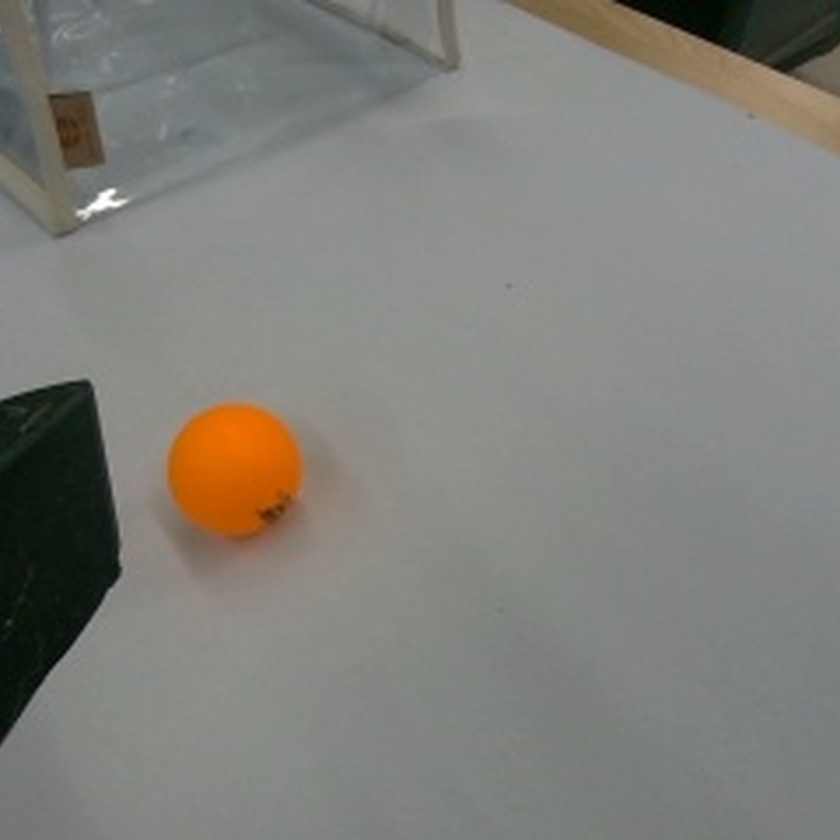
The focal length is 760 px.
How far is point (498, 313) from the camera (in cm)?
31.1
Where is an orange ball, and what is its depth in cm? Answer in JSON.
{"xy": [236, 470], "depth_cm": 22.0}
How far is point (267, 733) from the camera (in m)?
0.20
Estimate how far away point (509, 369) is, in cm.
29.1
